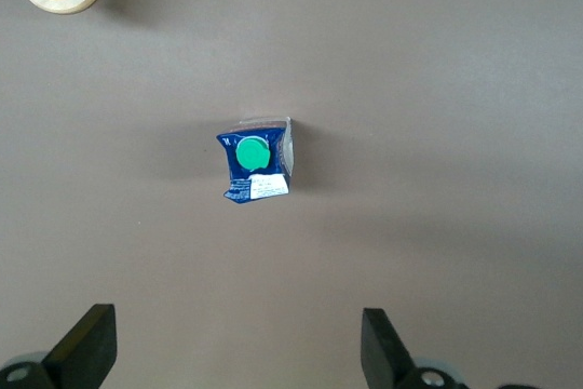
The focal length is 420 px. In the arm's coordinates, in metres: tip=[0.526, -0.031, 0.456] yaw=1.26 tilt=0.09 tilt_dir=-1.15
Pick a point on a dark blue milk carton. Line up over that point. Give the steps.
Dark blue milk carton: pixel (258, 146)
Where the gripper would land: (272, 197)
Offset right in the picture: about -0.012 m
Offset up in the picture: about 0.052 m
Picture right, in the arm's axes = (cos(yaw), sin(yaw)) = (cos(1.26), sin(1.26)) = (0.306, 0.952)
Picture up, in the arm's axes = (-sin(yaw), cos(yaw)) = (-0.952, 0.306)
Move = offset right * picture right + offset up * picture up = -0.012 * (0.306, 0.952) + 0.052 * (-0.952, 0.306) = (-0.053, 0.004) m
Target = tip + move = (0.526, -0.031) + (-0.053, 0.004) = (0.473, -0.027) m
Length of the move = sqrt((-0.053)^2 + 0.004^2) = 0.053 m
Lined up already (within 0.02 m)? 0.053 >= 0.02, so no
